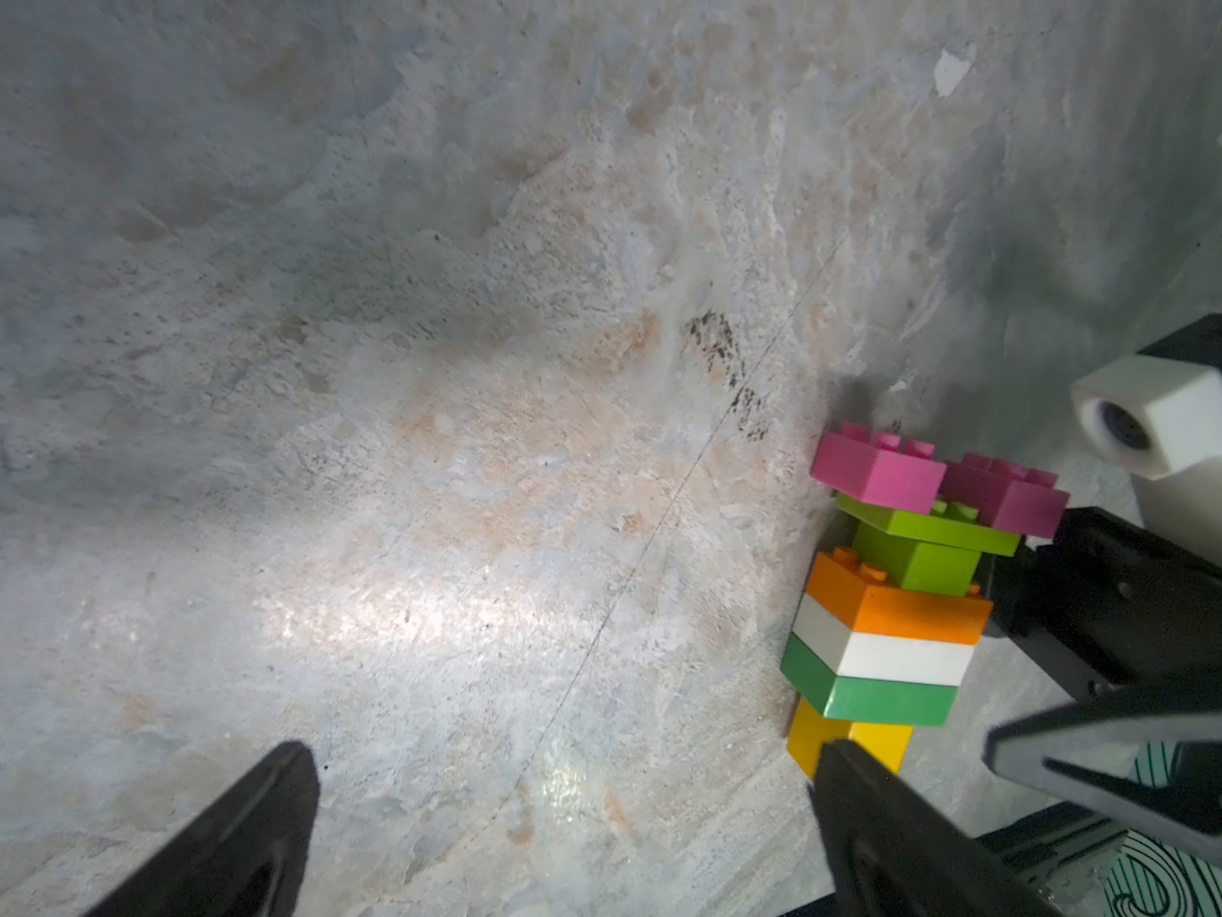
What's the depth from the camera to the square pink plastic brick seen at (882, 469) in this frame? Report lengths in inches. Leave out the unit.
7.7
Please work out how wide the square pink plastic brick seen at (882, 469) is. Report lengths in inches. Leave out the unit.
1.1
